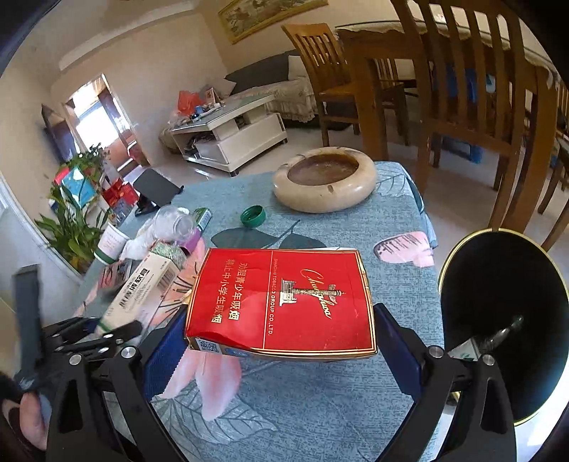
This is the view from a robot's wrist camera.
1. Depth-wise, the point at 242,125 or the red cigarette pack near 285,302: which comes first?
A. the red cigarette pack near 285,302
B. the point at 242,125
A
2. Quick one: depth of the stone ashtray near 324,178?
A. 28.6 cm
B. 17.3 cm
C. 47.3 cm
A
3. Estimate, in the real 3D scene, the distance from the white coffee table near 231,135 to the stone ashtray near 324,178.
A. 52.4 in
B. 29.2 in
A
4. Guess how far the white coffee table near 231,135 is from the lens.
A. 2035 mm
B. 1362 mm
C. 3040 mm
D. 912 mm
B
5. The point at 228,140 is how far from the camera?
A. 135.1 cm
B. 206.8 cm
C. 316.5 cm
A
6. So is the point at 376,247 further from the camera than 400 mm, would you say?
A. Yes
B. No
B
